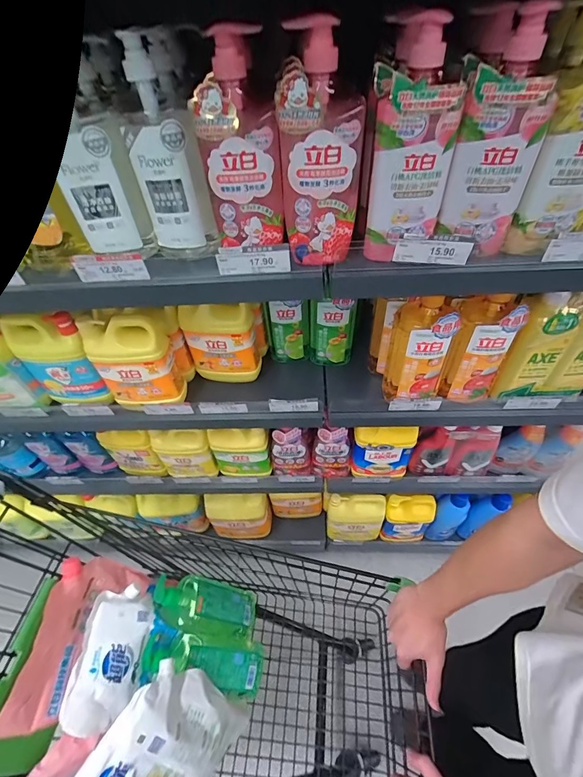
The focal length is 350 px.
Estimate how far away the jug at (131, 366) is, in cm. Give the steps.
Edges: (115, 311), (151, 404)
Real size ≈ 19.6 cm
Size in pixels = √((151 − 115)² + (404 − 311)²) = 100 px
Depth = focal length × real size / size in pixels = 350 × 19.6 / 100 = 68.6 cm
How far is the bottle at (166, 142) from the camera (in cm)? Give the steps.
Edges: (140, 29), (184, 257)
Real size ≈ 31.1 cm
Size in pixels = √((184 − 140)² + (257 − 29)²) = 232 px
Depth = focal length × real size / size in pixels = 350 × 31.1 / 232 = 46.9 cm
